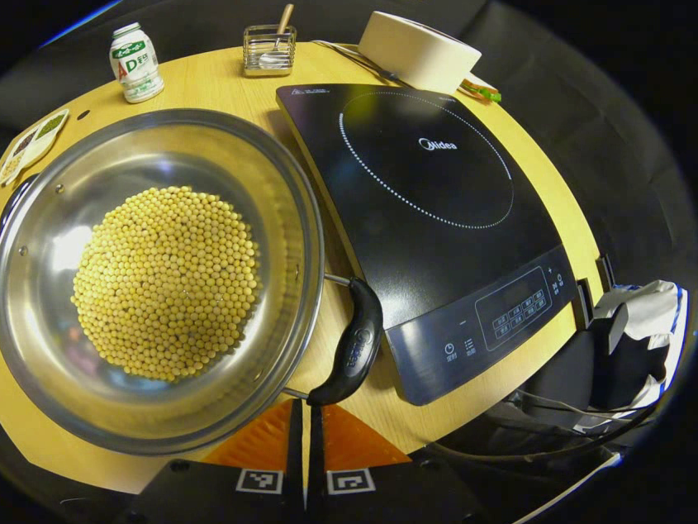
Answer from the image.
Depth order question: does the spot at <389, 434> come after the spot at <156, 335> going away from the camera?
yes
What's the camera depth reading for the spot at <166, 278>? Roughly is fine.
7 inches
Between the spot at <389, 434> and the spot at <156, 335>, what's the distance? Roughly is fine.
9 inches
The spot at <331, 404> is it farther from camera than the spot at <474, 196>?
no
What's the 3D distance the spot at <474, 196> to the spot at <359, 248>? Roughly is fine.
5 inches
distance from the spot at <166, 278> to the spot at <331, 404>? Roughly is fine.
6 inches
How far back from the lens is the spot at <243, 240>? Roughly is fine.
8 inches
